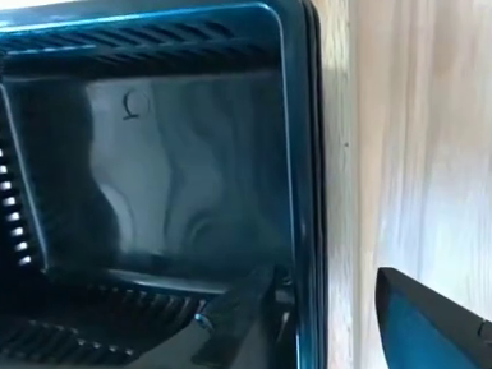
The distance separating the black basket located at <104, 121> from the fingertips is sixteen centimetres.
